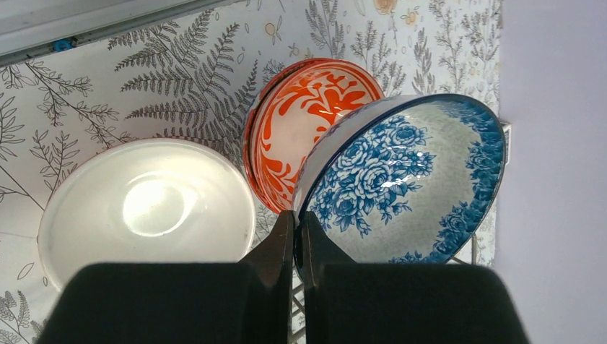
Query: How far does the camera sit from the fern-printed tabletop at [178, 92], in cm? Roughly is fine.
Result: around 22 cm
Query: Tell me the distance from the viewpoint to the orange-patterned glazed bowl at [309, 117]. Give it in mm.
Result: around 248 mm
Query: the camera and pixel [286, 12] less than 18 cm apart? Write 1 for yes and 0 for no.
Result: 0
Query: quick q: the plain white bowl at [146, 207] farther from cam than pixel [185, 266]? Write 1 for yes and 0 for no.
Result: 1
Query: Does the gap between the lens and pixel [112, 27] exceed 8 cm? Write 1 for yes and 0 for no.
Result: 1
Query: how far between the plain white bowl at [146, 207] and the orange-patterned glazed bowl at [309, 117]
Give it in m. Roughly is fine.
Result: around 0.14 m
